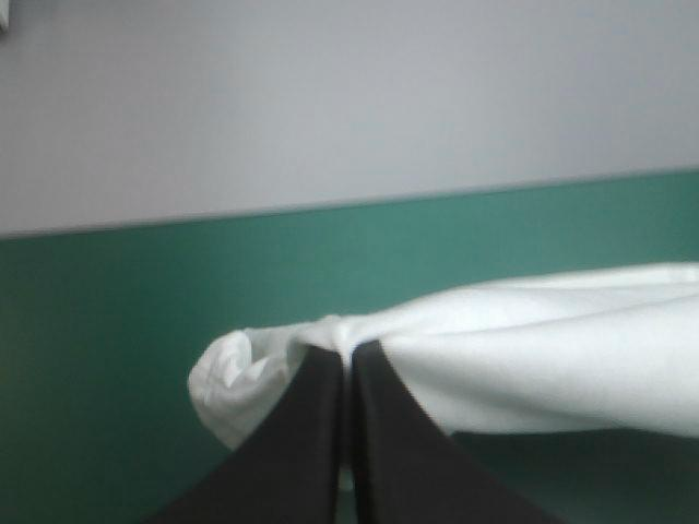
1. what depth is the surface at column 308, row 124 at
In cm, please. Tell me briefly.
Somewhere near 55.8 centimeters.
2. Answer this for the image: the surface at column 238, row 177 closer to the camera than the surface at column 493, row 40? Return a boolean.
true
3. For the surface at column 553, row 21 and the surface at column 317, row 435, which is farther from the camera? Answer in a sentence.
My answer is the surface at column 553, row 21.
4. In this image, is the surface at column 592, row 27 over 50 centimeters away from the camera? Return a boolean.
true
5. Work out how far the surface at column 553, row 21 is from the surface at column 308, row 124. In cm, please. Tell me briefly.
About 33.3 centimeters apart.
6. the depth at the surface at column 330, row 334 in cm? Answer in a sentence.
That's 11.4 centimeters.
